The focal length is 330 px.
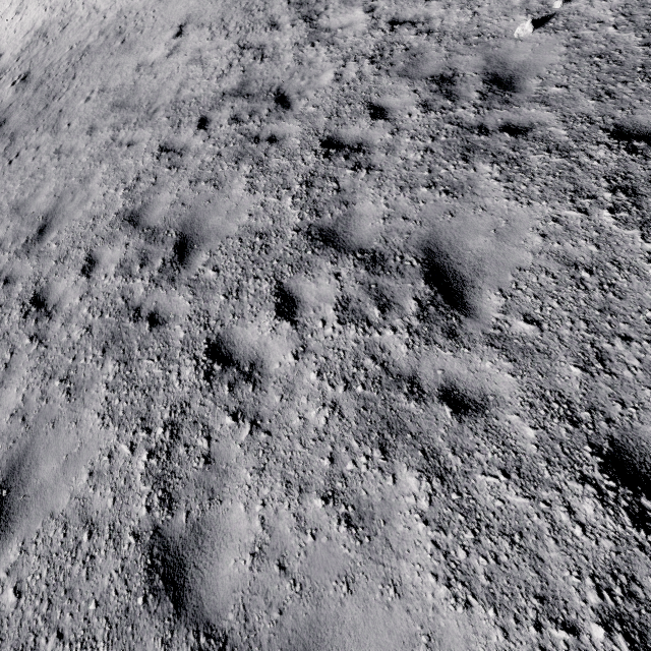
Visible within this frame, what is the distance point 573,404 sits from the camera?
2.81m

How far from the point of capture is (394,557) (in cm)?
262

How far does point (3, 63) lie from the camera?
50.5 feet

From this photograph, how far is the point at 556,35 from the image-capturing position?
18.1ft

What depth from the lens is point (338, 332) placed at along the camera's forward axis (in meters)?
3.79

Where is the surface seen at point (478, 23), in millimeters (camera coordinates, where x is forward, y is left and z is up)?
(6309, -2967, 5845)

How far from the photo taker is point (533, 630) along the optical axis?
7.29 feet

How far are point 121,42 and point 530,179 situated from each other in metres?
15.5

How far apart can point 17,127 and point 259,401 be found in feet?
46.2

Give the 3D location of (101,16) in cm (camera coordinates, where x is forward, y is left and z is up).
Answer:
(1438, 991, 1364)

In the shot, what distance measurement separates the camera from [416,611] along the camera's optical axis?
7.95 ft

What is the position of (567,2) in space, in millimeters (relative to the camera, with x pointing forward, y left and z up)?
(5844, -4337, 5798)

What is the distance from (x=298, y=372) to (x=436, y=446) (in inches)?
62.9

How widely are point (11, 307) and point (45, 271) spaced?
839 millimetres

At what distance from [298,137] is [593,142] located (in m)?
4.53

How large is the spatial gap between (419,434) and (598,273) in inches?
97.6

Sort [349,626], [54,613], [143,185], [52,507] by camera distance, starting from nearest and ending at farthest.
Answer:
[349,626] < [54,613] < [52,507] < [143,185]

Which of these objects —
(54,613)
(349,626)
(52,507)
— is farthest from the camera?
(52,507)

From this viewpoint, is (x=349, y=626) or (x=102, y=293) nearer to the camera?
(x=349, y=626)

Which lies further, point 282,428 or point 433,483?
point 282,428

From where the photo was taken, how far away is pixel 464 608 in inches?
93.1

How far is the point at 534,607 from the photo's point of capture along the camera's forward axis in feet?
7.46
